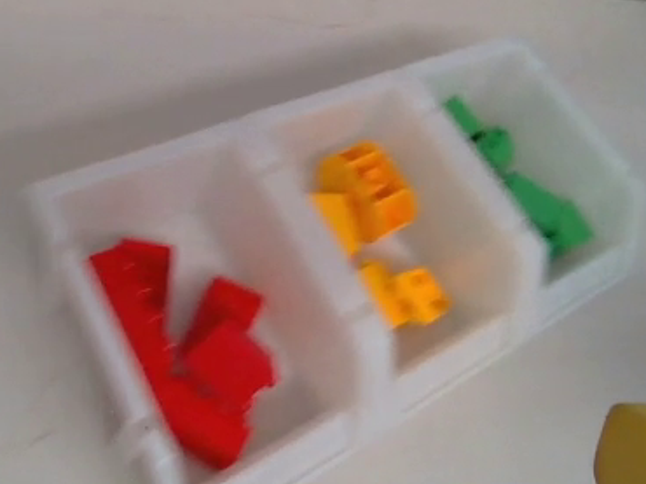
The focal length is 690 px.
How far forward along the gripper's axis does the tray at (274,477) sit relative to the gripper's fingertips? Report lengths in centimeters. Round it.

about 17 cm

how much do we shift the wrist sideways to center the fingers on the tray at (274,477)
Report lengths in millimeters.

right by 14 mm

